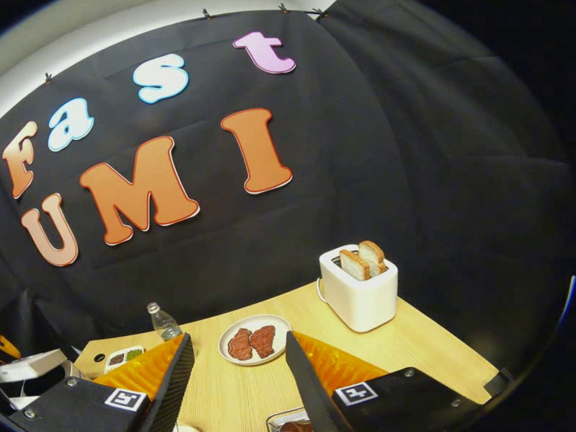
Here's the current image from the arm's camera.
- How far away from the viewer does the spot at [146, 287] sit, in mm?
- Approx. 656 mm
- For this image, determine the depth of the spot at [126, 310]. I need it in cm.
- Approx. 65.3 cm
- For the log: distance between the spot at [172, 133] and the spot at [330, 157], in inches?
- Approx. 20.2 in
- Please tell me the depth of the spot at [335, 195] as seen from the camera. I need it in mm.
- Approx. 789 mm
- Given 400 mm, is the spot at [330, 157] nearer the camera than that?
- No
